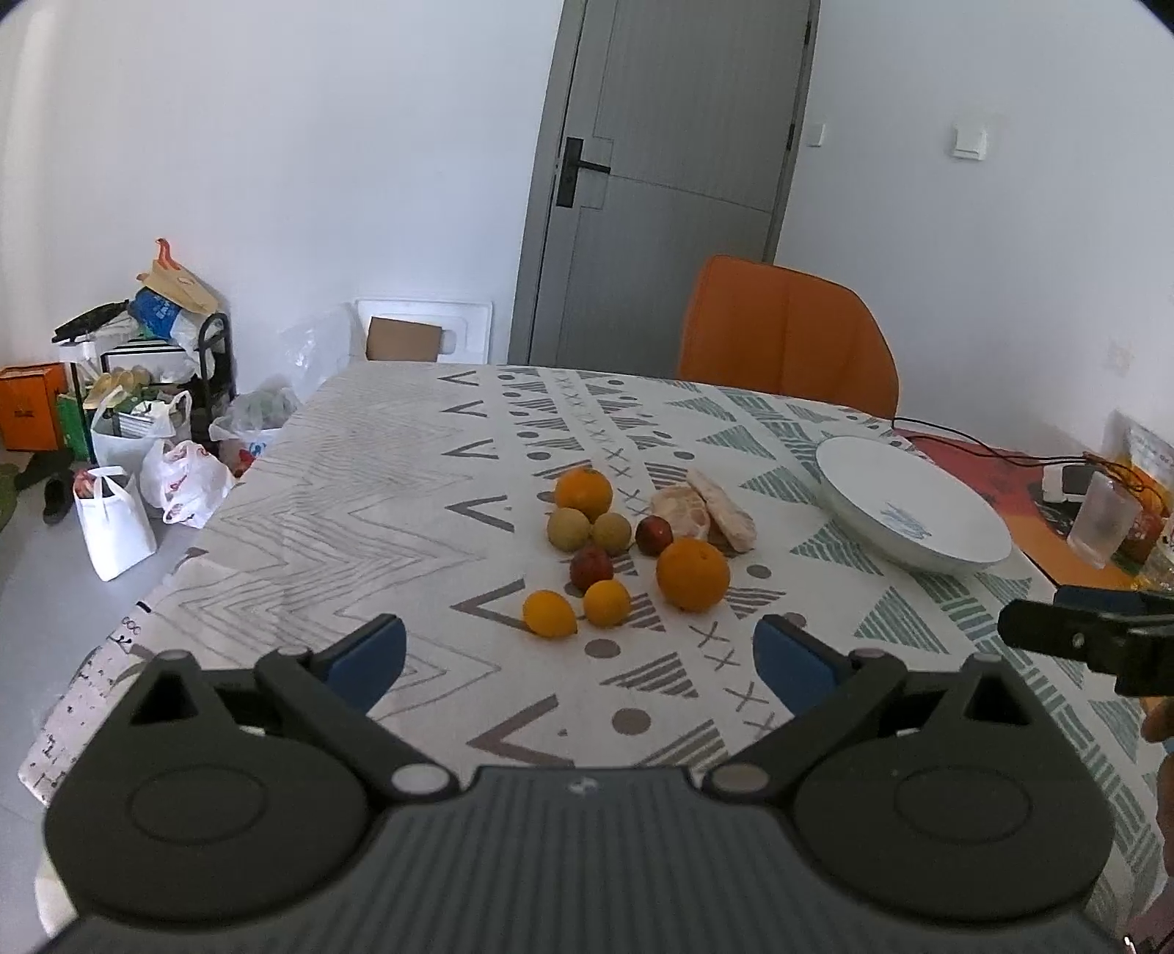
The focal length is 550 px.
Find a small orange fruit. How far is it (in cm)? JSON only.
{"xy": [690, 568], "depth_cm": 29.5}
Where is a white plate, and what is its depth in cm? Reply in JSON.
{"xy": [915, 511], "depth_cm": 45.6}
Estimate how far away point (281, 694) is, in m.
0.07
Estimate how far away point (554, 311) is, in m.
1.75
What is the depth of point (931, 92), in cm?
90.8
